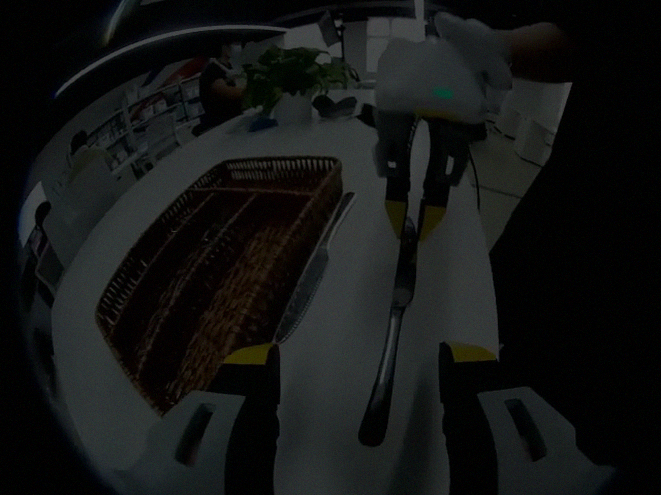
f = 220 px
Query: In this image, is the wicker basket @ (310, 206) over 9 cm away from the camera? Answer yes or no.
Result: Yes
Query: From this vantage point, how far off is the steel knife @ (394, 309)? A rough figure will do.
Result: 19 cm
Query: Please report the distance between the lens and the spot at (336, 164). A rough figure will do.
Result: 27 cm
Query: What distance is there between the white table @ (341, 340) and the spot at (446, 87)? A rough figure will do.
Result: 20 cm
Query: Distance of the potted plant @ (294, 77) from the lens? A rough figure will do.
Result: 47 cm
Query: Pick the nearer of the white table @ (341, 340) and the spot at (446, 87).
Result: The spot at (446, 87)
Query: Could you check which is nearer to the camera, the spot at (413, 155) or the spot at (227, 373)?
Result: The spot at (227, 373)
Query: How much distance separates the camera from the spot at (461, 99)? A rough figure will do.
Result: 9 cm
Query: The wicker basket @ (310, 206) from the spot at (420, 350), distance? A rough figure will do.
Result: 17 cm
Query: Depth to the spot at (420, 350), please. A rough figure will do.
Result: 16 cm
